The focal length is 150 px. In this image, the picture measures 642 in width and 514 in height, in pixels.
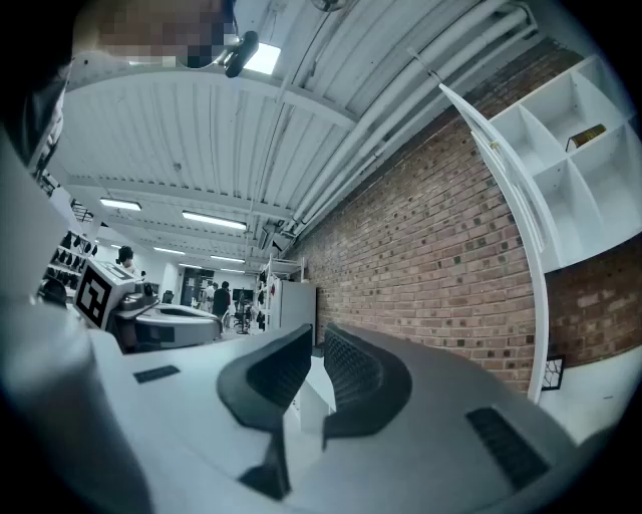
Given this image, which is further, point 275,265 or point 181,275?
point 181,275

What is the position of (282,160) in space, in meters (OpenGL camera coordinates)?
(-0.489, 1.157, -1.723)

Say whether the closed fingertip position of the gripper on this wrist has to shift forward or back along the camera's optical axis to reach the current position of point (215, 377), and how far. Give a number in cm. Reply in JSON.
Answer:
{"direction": "back", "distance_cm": 7.2}

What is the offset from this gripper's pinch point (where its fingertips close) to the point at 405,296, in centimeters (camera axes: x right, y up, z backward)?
(60.6, -26.6, -86.2)

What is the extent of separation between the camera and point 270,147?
150.8 centimetres

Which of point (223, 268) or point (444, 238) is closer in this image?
point (444, 238)

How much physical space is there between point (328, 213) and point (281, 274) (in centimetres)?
189.4

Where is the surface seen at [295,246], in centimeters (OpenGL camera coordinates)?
(-61.0, 12.1, -357.4)

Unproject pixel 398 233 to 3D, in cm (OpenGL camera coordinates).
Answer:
(60.7, 14.2, -110.6)

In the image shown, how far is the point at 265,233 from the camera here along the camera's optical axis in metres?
3.112

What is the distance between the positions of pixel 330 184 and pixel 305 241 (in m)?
1.511

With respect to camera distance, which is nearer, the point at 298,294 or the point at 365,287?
the point at 365,287

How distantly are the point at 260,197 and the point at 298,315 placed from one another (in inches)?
77.48

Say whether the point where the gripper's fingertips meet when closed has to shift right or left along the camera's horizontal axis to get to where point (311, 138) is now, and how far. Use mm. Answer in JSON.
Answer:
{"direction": "left", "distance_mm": 97}

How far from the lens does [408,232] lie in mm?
1022

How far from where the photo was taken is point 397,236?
111.1 centimetres

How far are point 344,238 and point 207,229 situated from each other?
3.435 meters

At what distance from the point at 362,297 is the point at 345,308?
29.9cm

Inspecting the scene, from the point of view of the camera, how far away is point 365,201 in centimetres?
151.2

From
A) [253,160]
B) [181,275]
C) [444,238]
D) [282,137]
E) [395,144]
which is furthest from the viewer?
[181,275]

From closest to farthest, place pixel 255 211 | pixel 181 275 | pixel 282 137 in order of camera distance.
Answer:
pixel 282 137 → pixel 255 211 → pixel 181 275

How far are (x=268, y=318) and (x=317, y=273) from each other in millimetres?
994

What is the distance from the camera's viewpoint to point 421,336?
796 mm

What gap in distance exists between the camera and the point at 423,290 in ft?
2.810

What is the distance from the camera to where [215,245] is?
11.869ft

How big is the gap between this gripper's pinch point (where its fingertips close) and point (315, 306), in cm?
220.5

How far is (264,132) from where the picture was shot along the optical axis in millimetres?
1336
